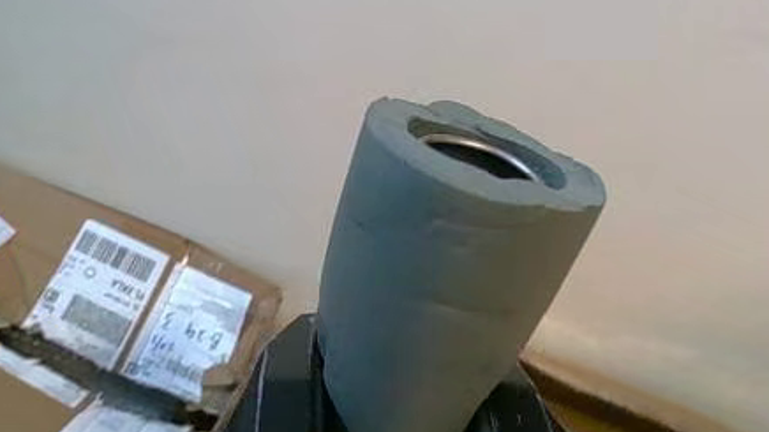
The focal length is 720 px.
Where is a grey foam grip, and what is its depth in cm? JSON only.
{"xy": [454, 249], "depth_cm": 6.6}
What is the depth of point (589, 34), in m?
0.476
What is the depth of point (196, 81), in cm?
59.5
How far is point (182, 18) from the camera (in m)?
0.557
